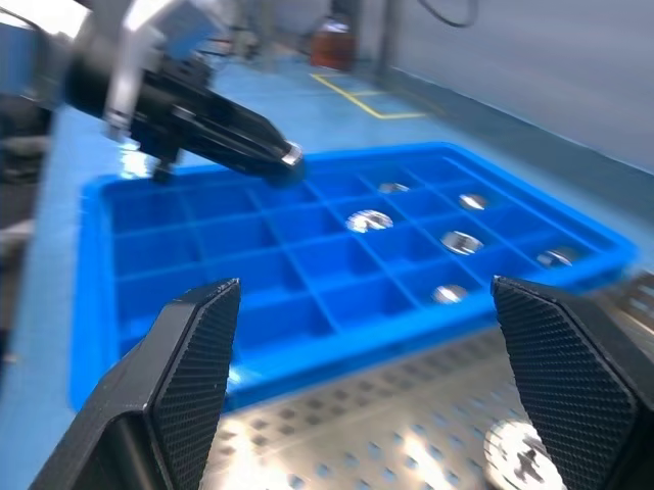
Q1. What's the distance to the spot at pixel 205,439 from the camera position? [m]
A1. ~0.077 m.

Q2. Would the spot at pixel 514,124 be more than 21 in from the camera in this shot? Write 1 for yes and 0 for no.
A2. 1

